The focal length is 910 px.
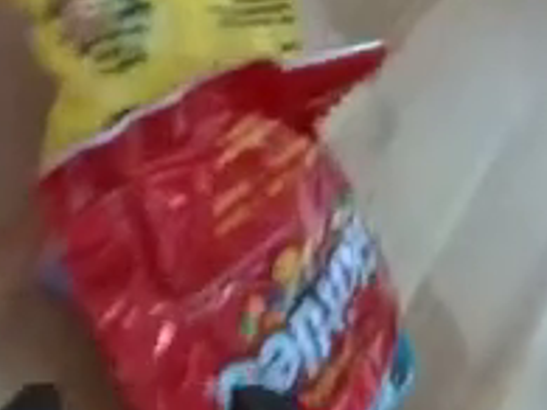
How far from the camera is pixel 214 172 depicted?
0.498 ft

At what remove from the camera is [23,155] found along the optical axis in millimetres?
153

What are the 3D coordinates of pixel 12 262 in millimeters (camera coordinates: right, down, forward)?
(-44, 9, 147)

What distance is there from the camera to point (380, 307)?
0.605 feet

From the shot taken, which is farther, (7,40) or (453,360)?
(453,360)

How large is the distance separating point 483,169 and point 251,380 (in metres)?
0.135

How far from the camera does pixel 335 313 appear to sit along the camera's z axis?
6.67 inches

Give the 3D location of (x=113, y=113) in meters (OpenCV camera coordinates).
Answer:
(-0.025, -0.014, 0.140)

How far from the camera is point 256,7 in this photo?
0.575 feet

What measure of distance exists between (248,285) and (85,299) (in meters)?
0.030

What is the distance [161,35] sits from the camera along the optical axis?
0.152 metres

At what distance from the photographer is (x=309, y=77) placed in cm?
17.0

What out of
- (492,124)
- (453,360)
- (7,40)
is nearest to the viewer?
(7,40)

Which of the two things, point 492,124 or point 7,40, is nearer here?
point 7,40

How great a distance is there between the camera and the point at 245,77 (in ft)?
0.531

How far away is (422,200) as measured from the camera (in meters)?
0.241

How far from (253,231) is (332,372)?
31mm

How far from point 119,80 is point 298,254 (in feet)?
0.146

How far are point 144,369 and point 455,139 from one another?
14.3 centimetres

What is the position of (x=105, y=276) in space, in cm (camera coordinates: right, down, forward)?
(-2.6, 1.1, 13.6)

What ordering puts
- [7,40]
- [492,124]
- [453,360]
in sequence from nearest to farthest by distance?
[7,40] → [453,360] → [492,124]

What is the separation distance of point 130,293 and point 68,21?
43mm
